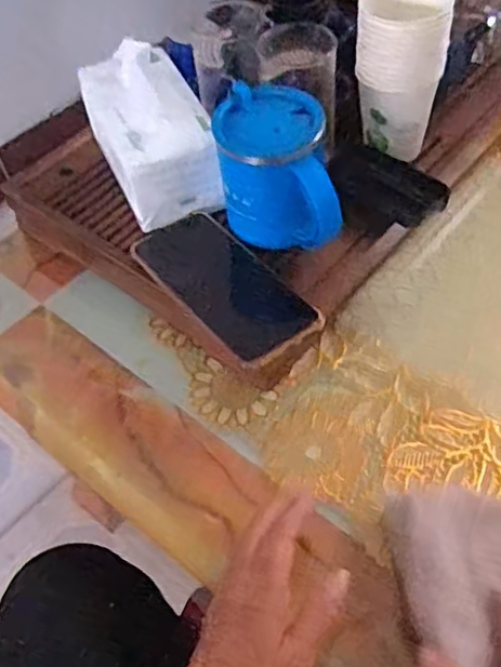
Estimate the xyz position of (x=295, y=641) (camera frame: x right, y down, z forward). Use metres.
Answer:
(0.026, 0.178, 0.382)

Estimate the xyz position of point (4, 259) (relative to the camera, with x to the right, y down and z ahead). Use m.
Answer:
(-0.246, -0.073, 0.681)

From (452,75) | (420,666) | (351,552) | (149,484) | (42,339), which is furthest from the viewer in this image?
(452,75)

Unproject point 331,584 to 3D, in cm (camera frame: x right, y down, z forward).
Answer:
(5.0, 15.4, 40.6)

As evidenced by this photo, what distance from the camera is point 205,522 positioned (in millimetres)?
500

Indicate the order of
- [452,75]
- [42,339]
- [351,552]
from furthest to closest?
1. [452,75]
2. [42,339]
3. [351,552]

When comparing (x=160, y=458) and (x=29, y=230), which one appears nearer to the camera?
(x=160, y=458)

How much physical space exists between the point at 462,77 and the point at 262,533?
0.494m

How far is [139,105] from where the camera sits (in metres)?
0.549

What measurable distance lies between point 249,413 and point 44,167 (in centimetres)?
31.9

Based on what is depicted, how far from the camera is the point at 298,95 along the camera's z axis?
53.2 cm

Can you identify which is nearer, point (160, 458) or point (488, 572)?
point (488, 572)

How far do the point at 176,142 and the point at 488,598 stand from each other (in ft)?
1.339

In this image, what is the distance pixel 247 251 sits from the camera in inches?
22.91

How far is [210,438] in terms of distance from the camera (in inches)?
21.34

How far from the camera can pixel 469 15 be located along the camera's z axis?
711mm

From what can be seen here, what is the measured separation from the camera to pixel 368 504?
49.3 centimetres

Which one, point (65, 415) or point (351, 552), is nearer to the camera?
point (351, 552)

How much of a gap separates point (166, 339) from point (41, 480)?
52.8 cm

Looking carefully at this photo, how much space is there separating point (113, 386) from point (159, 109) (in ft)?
0.753

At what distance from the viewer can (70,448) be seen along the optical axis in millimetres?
546

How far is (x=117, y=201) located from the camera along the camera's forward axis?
25.03 inches

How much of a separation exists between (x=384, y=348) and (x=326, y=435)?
100 millimetres
